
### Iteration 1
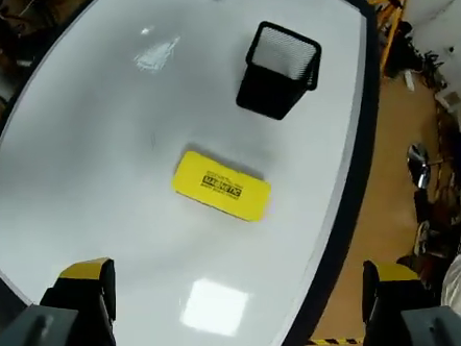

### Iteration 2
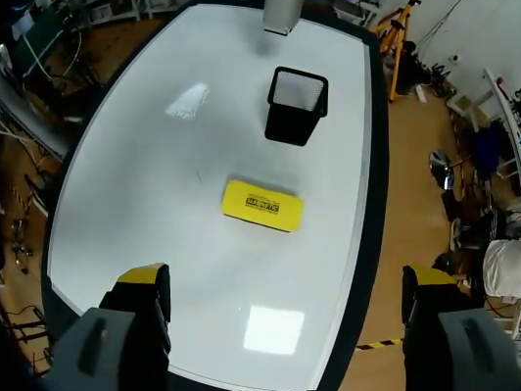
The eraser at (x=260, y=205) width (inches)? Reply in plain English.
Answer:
The eraser at (x=260, y=205): about 2.0 inches.
